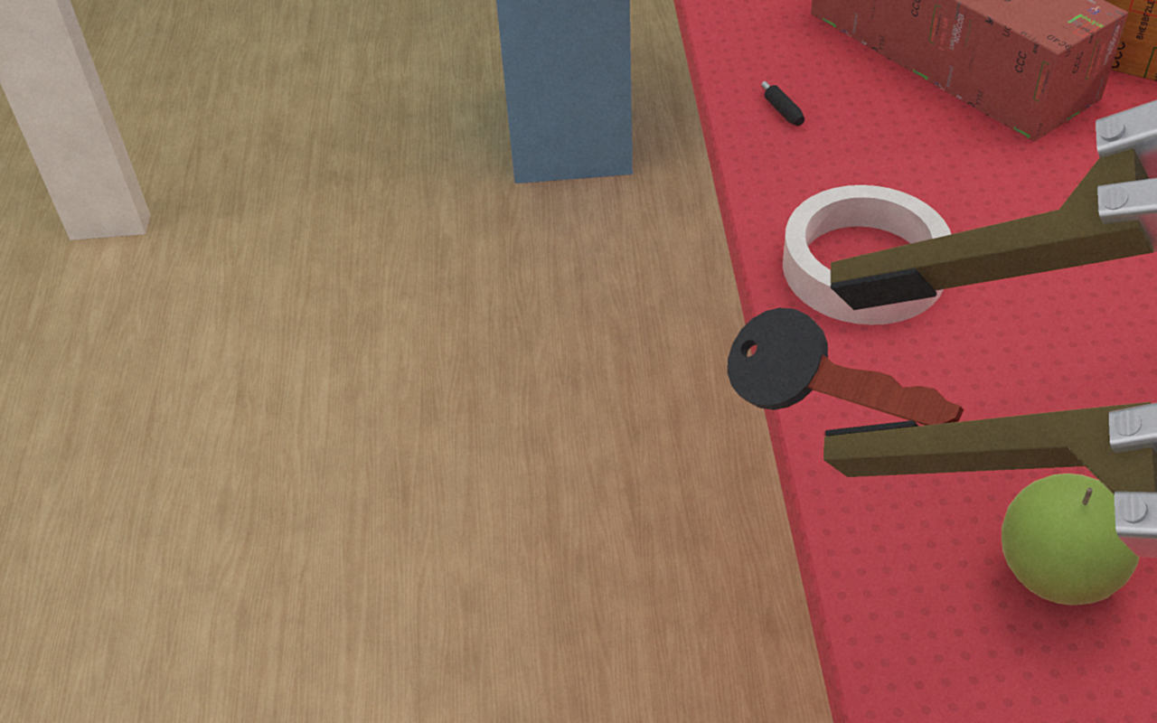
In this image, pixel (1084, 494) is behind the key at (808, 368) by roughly 33.4 cm.
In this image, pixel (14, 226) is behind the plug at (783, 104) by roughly 134.0 cm.
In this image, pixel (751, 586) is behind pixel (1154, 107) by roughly 143.9 cm.
